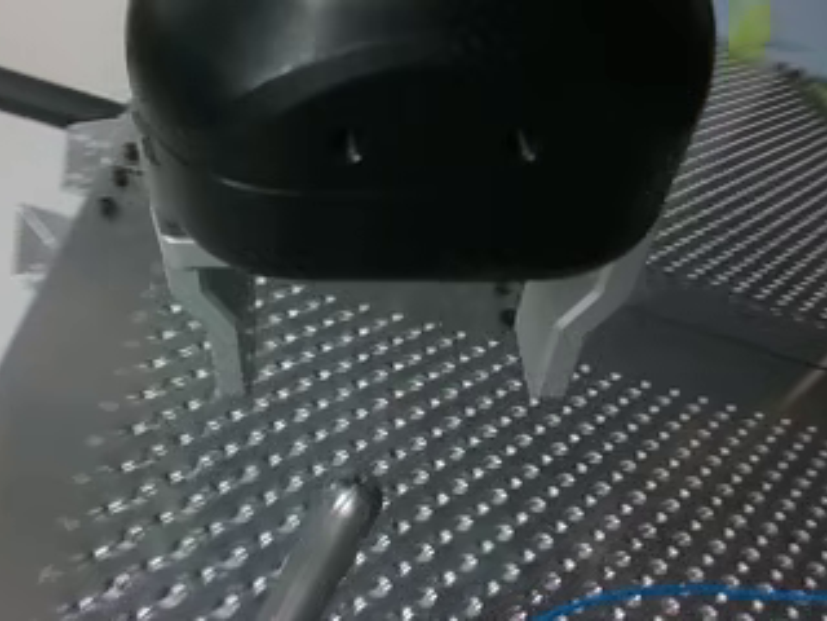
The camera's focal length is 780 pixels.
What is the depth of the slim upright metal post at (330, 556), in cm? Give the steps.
Physical size ≈ 1.2 cm
Edge pixels: (297, 538), (349, 567)
Size in the image = √((349 - 297)² + (567 - 538)²) = 60 px
Depth = focal length · physical size / size in the image = 780 · 1.2 / 60 = 15.6 cm
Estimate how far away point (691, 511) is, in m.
0.41
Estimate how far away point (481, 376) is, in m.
0.43
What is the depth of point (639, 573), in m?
0.37
